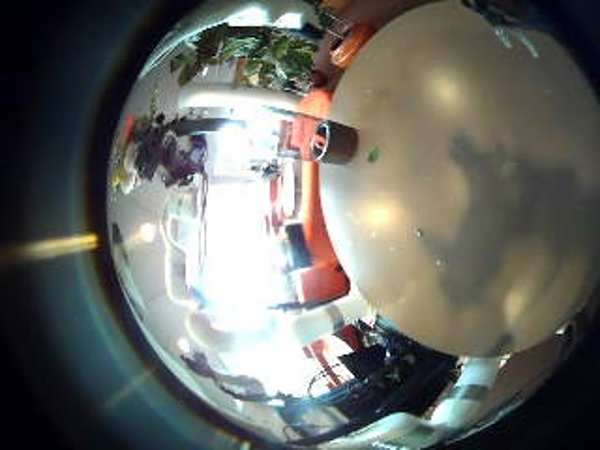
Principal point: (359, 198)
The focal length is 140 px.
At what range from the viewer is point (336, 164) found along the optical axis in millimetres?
394

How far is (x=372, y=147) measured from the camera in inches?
12.73

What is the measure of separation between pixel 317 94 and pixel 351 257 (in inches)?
75.59

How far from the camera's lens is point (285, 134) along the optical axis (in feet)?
0.88

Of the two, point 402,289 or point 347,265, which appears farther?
point 347,265

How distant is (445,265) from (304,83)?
402.6cm

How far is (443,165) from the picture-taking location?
0.20 meters

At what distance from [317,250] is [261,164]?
4.42m

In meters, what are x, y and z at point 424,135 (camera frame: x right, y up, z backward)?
(0.114, 0.110, -0.224)

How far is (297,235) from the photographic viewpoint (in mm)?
1060

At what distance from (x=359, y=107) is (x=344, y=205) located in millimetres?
289

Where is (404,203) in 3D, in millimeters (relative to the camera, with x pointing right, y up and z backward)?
(84, -10, -263)

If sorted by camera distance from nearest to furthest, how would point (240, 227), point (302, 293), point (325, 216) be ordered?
point (325, 216) < point (302, 293) < point (240, 227)

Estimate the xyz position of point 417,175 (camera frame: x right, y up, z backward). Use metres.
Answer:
(0.102, 0.041, -0.240)

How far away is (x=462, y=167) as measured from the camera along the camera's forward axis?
0.592 ft

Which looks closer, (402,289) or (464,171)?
(464,171)

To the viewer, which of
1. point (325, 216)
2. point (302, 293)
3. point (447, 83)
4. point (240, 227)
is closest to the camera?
point (447, 83)

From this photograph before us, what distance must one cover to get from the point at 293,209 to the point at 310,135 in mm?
1954

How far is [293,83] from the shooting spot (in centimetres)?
260.5

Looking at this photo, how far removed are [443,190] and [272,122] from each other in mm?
356

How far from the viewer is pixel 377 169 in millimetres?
312

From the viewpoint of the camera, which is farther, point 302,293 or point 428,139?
point 302,293

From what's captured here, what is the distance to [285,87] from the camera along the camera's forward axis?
2635 mm
